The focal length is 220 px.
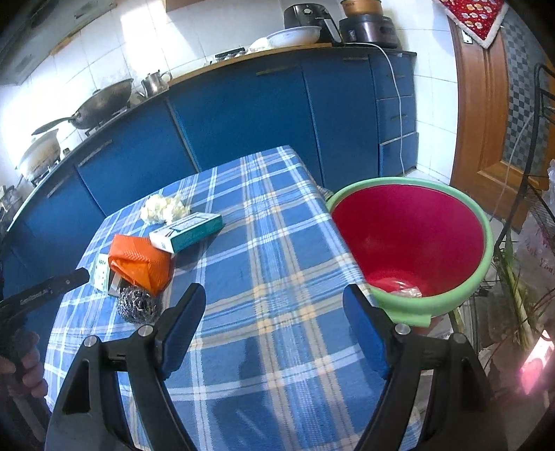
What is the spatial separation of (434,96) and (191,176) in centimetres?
128.7

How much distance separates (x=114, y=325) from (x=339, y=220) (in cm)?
36.5

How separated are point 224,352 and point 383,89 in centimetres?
115.4

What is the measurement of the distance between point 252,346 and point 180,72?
3.990ft

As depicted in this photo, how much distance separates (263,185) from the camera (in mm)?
349

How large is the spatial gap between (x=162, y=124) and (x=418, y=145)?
140.0 cm

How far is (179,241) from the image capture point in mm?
225

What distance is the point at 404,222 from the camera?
35.0cm

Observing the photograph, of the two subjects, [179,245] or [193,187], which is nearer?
[179,245]

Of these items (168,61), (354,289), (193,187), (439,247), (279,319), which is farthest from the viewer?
(168,61)

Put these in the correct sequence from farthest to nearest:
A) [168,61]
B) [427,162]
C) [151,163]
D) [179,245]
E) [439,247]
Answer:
[427,162] > [168,61] > [151,163] > [439,247] > [179,245]

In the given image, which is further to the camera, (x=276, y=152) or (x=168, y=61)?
(x=168, y=61)

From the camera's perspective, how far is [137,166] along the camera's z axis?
56.8cm

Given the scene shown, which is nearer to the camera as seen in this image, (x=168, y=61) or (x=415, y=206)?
(x=415, y=206)

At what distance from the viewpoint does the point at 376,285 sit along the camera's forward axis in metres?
0.426

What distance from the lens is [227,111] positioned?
0.611m

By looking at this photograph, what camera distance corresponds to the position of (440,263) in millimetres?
310

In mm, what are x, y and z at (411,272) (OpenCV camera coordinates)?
(287, 99, 386)

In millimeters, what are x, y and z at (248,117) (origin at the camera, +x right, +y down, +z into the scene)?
(-96, -362, 652)

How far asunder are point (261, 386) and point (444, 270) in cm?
36.3

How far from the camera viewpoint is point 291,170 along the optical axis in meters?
0.364

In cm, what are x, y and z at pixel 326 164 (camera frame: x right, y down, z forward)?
(21.6, -26.8, 89.9)

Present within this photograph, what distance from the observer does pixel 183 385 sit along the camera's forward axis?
0.137 metres
